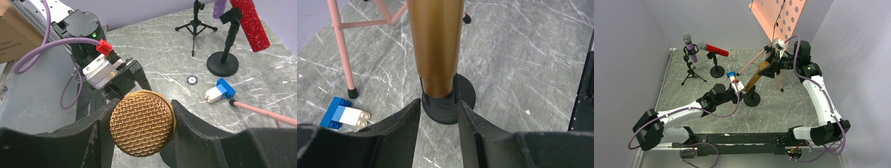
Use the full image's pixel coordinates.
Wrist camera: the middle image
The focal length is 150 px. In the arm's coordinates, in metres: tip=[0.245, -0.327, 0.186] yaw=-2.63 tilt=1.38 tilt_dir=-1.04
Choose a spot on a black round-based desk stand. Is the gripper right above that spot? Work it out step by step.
Black round-based desk stand: at (467, 94)
Spot straight below the gripper: (438, 102)
Offset right in the picture ≈ 0.034 m
Offset up in the picture ≈ 0.077 m
Picture right, in the arm's axes = (cos(yaw), sin(yaw)) = (cos(-2.63), sin(-2.63)) = (-0.872, -0.490)
Picture up, in the arm's axes = (-sin(yaw), cos(yaw)) = (0.490, -0.872)
Move = offset right × picture right + offset up × picture up = 0.034 × (-0.872, -0.490) + 0.077 × (0.490, -0.872) = (0.008, -0.084) m
Goal = tip + move = (0.245, -0.327) + (0.008, -0.084) = (0.253, -0.411) m
Length of the move = √(0.008² + (-0.084)²) = 0.084 m
Lined up (within 0.02 m)? 0.084 ≥ 0.02, so no
